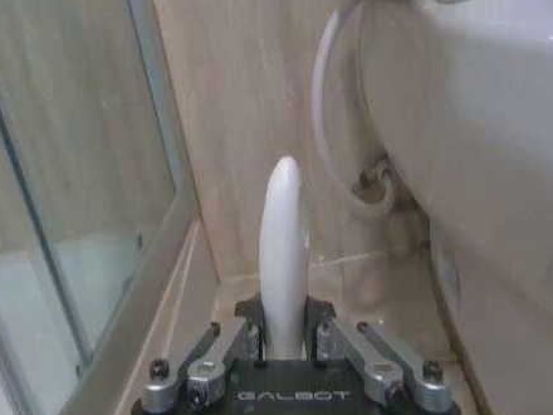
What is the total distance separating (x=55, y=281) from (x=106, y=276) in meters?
0.089

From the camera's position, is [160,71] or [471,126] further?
[160,71]

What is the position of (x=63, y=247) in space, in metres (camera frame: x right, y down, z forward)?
(-0.199, 0.028, 0.374)

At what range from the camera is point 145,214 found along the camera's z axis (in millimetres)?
595

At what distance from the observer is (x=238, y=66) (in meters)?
0.696

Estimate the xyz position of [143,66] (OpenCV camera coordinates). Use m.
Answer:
(-0.219, -0.174, 0.654)

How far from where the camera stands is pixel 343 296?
727 mm

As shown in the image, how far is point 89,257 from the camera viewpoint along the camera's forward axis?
418 millimetres

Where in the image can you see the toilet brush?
(282, 243)

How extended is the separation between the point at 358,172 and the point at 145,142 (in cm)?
36.6

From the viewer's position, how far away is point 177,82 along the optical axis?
70.6 cm

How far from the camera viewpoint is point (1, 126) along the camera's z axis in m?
0.320

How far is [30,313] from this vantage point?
12.94 inches

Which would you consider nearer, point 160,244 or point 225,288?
point 160,244

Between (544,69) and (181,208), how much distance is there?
1.782 feet

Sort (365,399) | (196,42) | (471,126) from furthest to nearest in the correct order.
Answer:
1. (196,42)
2. (471,126)
3. (365,399)

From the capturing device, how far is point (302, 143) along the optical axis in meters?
0.717

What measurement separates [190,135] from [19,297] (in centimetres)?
43.6
